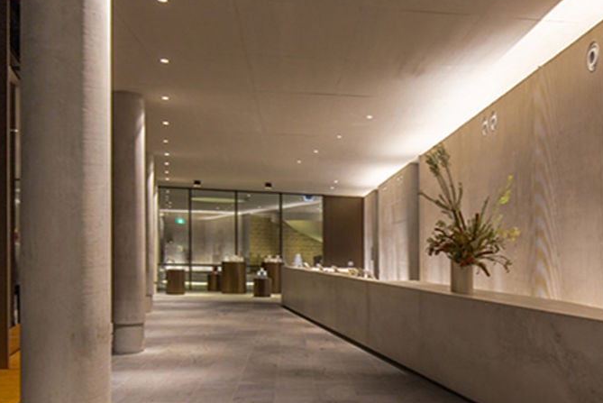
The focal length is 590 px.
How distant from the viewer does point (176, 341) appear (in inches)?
352

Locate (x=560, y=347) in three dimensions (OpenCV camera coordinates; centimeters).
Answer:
(173, 97, 369)

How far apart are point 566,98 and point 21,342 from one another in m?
5.32

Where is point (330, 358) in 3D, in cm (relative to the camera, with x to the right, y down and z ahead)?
(37, 196, 719)

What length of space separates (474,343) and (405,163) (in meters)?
10.3

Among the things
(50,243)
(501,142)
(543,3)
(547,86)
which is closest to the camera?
(50,243)

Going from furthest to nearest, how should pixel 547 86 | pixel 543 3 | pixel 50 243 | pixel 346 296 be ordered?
pixel 346 296 > pixel 547 86 > pixel 543 3 > pixel 50 243

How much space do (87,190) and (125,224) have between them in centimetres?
557

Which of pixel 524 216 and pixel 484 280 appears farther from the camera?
pixel 484 280

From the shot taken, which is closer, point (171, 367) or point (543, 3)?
point (543, 3)

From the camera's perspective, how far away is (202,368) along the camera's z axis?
662cm

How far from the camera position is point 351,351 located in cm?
773

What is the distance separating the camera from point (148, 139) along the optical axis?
1230cm

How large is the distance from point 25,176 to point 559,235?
4.93 metres

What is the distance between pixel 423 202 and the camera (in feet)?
41.1

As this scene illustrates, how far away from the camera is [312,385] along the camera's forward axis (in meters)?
5.65

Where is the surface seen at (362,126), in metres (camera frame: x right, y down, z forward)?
(1.11, -1.31, 10.46)

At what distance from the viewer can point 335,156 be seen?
1374 cm

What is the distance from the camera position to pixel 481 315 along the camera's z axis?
4715 mm

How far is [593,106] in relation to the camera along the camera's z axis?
5306 mm

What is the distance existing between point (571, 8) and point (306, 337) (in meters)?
5.98

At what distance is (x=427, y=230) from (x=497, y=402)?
24.3ft
